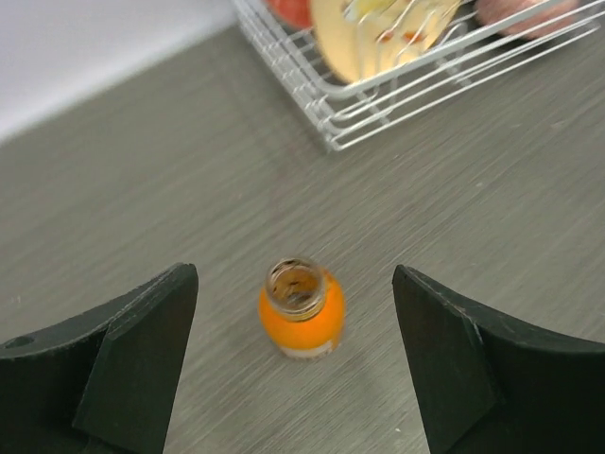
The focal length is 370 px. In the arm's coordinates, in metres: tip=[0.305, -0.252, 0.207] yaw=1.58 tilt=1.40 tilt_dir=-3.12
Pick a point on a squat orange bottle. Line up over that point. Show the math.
Squat orange bottle: pixel (301, 302)
Where the gripper would land: (310, 343)
Gap right in the picture ≈ -0.004 m
Gap up in the picture ≈ 0.018 m
Picture right, in the arm's axes = (cos(yaw), sin(yaw)) = (cos(1.58), sin(1.58)) = (-0.009, 1.000)
Picture up, in the arm's axes = (-sin(yaw), cos(yaw)) = (-1.000, -0.009)
Move = gap right * picture right + gap up * picture up = -0.004 * (-0.009, 1.000) + 0.018 * (-1.000, -0.009) = (-0.018, -0.004) m
New position = tip + move = (0.305, -0.252) + (-0.018, -0.004) = (0.287, -0.256) m
Distance to move = sqrt((-0.018)^2 + (-0.004)^2) = 0.018 m
Already lined up (within 0.02 m)? 0.018 < 0.02, so yes
